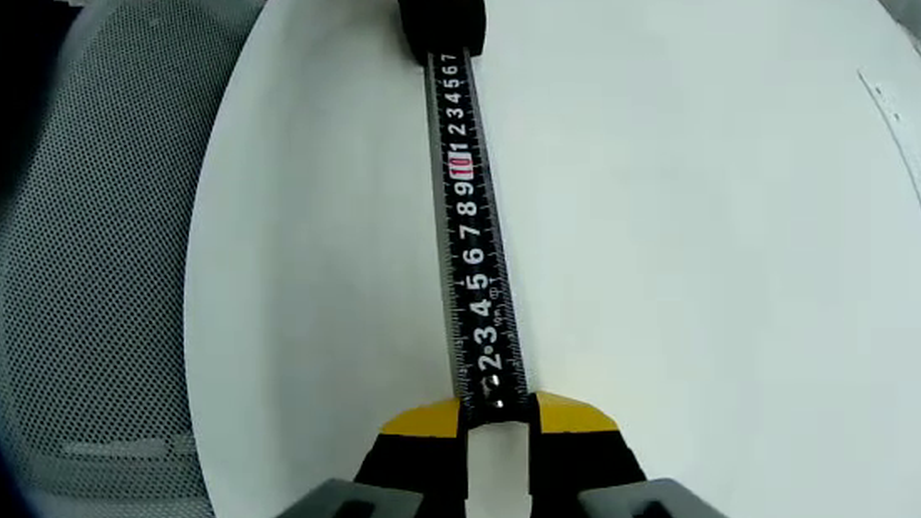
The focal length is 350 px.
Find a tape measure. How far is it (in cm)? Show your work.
Pixel: (480, 311)
Opposite edges: (438, 243), (499, 233)
Size in pixels = sqrt((499 - 438)**2 + (243 - 233)**2) = 62 px
Real size ~ 2.4 cm
Distance from the camera = focal length * real size / size in pixels = 350 * 2.4 / 62 = 13.5 cm
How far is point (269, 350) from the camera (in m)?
0.13
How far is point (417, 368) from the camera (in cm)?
12.9
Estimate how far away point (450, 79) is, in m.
0.16
